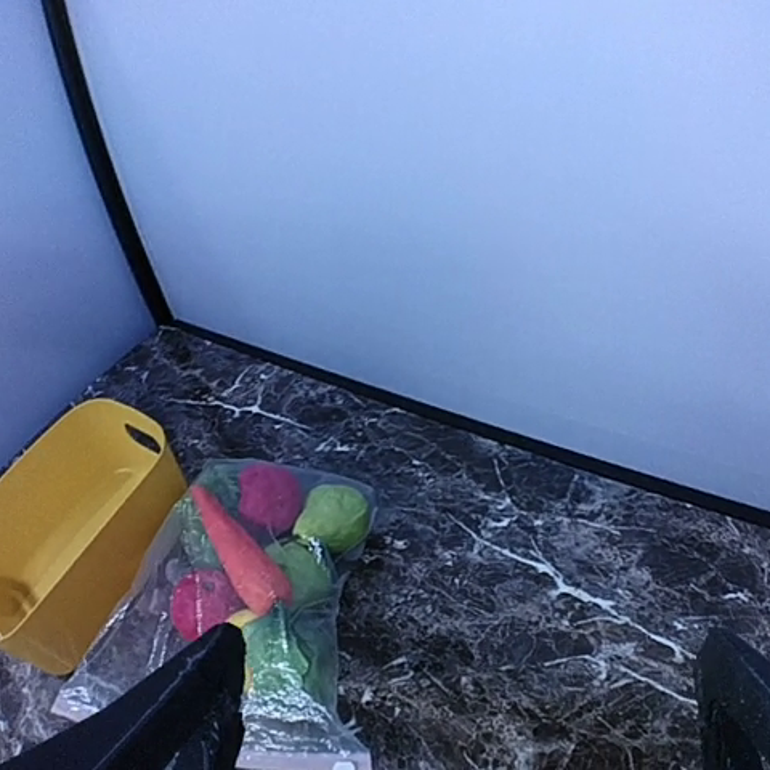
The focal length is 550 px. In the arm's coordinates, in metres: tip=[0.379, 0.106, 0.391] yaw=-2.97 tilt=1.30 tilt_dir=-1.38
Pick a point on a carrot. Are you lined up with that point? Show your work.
Carrot: pixel (257, 578)
Spot straight below the gripper: below the image
Error right in the image ~ -0.191 m
Error up in the image ~ 0.167 m
Image right, in the arm's axes = (cos(yaw), sin(yaw)) = (cos(-2.97), sin(-2.97)) = (-0.985, -0.171)
Image up, in the arm's axes = (-sin(yaw), cos(yaw)) = (0.171, -0.985)
Move = error right * image right + error up * image up = -0.191 * (-0.985, -0.171) + 0.167 * (0.171, -0.985) = (0.217, -0.132) m
New position = tip + move = (0.379, 0.106) + (0.217, -0.132) = (0.596, -0.026) m
Distance to move = sqrt(0.217**2 + (-0.132)**2) = 0.254 m
Lined up (within 0.02 m)? 0.254 >= 0.02, so no
